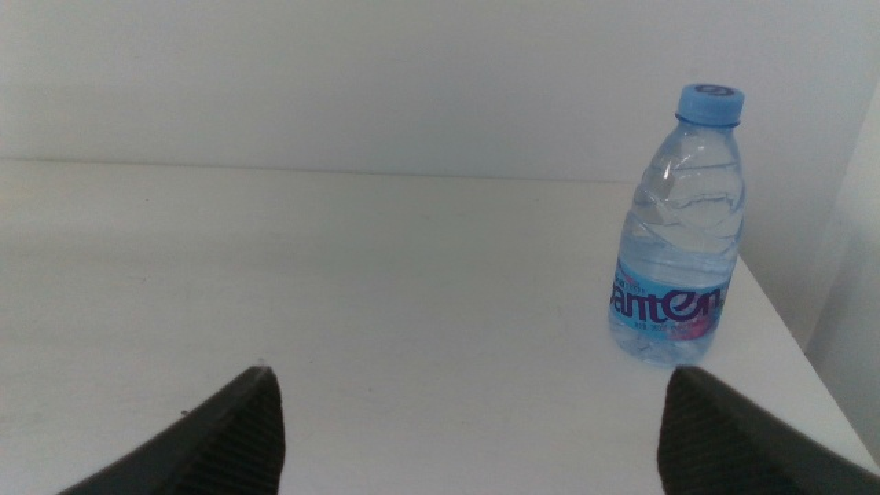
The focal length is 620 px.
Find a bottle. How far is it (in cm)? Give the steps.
Position in the image: (682, 226)
Edges: (657, 364), (708, 84)
Size in pixels = √((708 − 657)² + (364 − 84)²) = 285 px
Actual size ≈ 16.6 cm
Distance from the camera = focal length × actual size / size in pixels = 620 × 16.6 / 285 = 36.1 cm
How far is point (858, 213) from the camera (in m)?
0.603
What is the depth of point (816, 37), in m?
0.561
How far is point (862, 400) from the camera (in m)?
0.589
